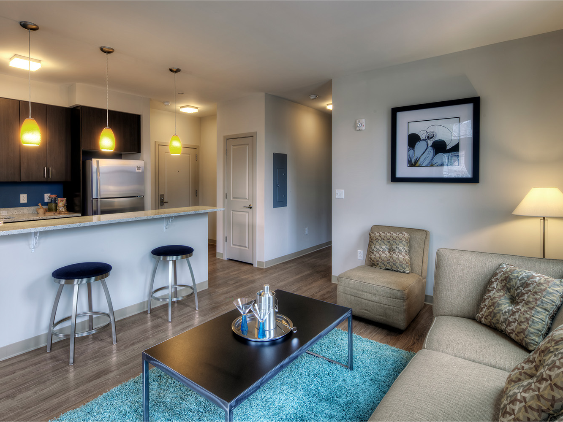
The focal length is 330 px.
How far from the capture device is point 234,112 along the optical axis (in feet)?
17.1

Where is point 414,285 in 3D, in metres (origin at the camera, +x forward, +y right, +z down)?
(2.99, 1.19, 0.67)

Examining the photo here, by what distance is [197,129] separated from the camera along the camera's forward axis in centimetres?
673

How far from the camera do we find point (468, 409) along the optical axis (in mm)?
1315

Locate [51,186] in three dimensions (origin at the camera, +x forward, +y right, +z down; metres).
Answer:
(4.59, -3.31, -0.36)

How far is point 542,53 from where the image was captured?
2.96 m

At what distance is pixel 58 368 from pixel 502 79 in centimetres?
440

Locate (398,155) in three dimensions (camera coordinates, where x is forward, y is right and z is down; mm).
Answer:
(3680, 1296, -610)

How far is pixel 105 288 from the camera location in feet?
8.44

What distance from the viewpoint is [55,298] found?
2.51 meters

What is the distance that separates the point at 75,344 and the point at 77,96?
3.31 m

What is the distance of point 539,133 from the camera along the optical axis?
300 cm

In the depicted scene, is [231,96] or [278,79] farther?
[231,96]

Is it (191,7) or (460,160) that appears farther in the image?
(460,160)

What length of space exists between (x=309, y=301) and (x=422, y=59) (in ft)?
9.35

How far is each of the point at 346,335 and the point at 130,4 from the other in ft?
10.1

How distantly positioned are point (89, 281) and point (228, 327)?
121 cm

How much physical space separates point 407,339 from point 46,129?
4.91 meters

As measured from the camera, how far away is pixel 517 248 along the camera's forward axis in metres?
3.13

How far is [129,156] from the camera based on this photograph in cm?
518

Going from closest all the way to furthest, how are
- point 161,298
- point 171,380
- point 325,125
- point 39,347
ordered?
point 171,380, point 39,347, point 161,298, point 325,125

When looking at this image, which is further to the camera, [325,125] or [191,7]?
[325,125]

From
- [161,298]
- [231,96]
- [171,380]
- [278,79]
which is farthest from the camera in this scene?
[231,96]
